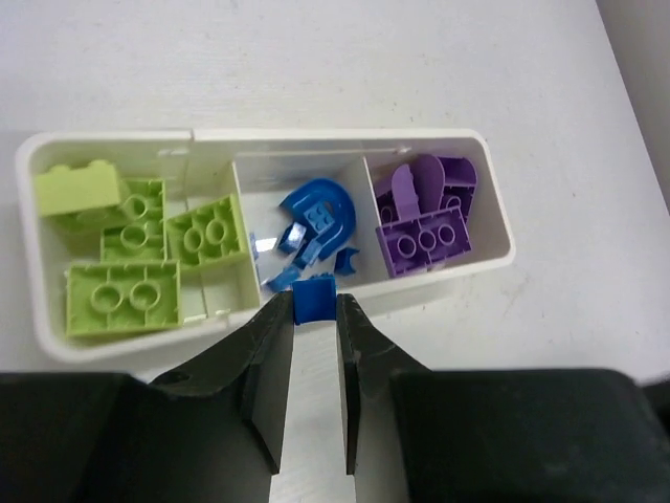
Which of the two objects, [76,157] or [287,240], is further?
[287,240]

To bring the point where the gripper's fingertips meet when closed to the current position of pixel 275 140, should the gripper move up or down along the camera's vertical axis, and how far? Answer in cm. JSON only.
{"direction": "up", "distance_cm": 7.8}

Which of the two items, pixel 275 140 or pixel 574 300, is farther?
pixel 574 300

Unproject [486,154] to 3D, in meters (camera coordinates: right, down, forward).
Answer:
(0.105, -0.072, 0.287)

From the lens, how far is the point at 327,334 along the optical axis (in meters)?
0.275

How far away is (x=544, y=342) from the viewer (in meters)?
0.364

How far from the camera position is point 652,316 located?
0.445 meters

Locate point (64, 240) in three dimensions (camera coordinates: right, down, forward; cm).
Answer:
(-13.3, -0.8, 19.7)

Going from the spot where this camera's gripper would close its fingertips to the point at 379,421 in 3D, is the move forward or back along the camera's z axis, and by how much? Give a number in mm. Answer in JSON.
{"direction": "back", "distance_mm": 100}

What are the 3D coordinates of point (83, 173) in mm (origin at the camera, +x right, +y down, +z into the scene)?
(-112, -37, 179)

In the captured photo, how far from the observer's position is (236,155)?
0.734ft

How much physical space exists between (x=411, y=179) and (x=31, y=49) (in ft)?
0.792

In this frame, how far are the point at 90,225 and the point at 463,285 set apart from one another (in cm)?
26.5

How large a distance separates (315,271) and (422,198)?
9.1cm

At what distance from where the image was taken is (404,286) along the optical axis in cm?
23.4

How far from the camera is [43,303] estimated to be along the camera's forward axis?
0.160 metres

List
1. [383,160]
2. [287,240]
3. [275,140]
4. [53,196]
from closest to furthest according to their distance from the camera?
[53,196]
[275,140]
[287,240]
[383,160]

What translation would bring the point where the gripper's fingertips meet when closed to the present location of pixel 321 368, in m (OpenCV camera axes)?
(-0.004, 0.057, 0.120)

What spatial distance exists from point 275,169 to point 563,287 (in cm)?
30.1

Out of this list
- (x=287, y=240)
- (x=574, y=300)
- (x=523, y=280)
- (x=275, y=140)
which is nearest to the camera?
(x=275, y=140)

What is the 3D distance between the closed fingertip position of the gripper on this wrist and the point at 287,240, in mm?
111

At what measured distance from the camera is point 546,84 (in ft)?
1.469

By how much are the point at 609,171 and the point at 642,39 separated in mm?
216

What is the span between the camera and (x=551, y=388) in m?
0.033

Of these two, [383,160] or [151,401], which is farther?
[383,160]

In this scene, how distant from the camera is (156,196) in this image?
0.227 meters

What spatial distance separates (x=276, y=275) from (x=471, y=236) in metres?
0.146
